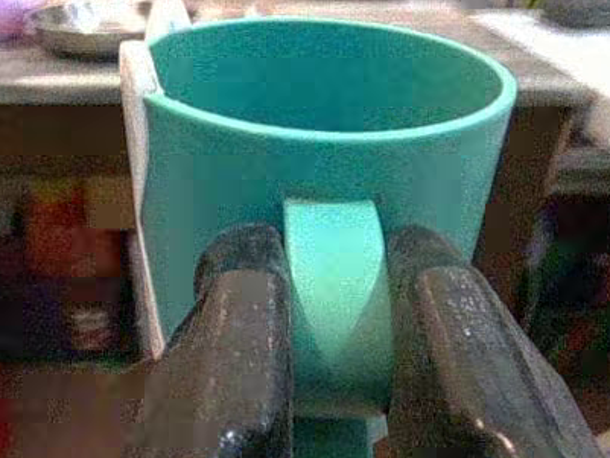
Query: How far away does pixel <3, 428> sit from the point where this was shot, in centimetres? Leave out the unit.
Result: 101
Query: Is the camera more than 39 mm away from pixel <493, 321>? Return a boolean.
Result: true
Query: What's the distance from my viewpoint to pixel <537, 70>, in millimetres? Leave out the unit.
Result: 561
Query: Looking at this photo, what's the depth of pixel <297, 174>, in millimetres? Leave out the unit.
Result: 94
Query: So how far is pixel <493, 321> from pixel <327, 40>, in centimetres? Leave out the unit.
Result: 11
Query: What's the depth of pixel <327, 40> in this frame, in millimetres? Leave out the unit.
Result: 157
